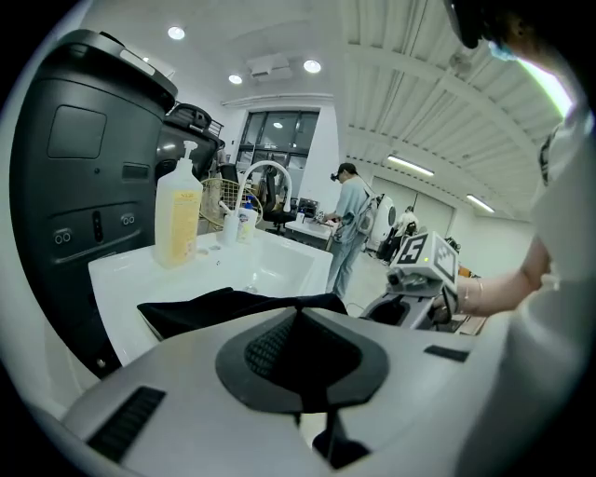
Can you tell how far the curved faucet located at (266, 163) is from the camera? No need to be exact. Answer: The camera is separated from the curved faucet located at (266, 163) by 49 cm.
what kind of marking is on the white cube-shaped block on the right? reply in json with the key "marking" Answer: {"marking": "black and white square fiducial-style pattern"}
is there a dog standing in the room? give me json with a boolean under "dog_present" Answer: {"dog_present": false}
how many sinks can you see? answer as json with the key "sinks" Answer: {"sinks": 1}
